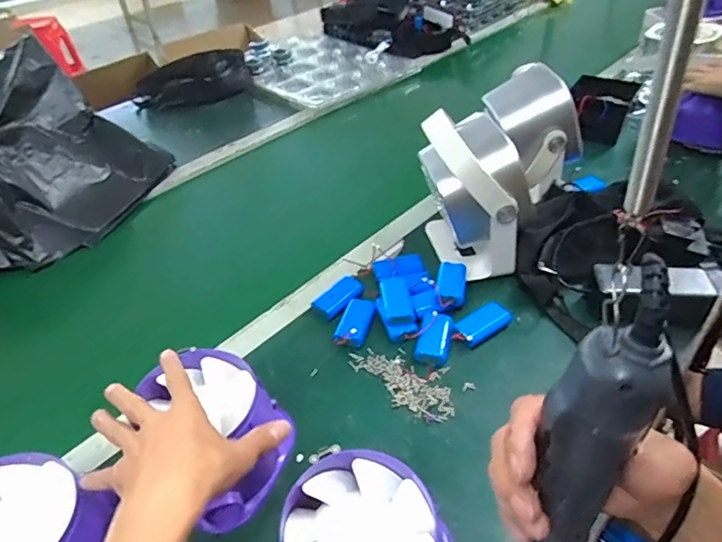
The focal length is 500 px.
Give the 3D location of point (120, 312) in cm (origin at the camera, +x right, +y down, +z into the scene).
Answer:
(-52.6, 9.0, 109.8)

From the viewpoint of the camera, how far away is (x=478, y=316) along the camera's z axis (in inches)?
24.19

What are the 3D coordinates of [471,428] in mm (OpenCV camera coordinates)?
(116, 165, 526)

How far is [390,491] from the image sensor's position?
40.6 cm

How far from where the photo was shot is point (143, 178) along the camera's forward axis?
0.911 meters

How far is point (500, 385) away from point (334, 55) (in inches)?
41.50

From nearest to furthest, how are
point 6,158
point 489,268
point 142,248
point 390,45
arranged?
point 489,268 → point 6,158 → point 142,248 → point 390,45

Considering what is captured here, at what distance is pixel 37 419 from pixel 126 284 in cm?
31.3

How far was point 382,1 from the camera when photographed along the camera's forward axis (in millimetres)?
1404

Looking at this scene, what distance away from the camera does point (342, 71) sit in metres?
1.233

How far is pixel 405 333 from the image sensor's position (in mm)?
590

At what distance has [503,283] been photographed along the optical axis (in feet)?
2.218

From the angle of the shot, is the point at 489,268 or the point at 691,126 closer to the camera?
the point at 489,268

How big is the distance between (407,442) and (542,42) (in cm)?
161.1

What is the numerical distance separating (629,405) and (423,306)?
0.421 meters

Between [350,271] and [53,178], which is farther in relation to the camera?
[53,178]

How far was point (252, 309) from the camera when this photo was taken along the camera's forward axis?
1.296 m

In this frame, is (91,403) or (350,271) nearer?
(350,271)

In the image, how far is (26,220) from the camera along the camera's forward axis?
0.750 meters

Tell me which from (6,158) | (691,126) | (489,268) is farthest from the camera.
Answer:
(691,126)

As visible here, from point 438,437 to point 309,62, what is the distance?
3.462 ft

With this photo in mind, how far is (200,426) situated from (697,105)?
3.056 ft

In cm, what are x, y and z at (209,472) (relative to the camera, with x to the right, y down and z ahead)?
(-9.7, 13.0, 32.3)
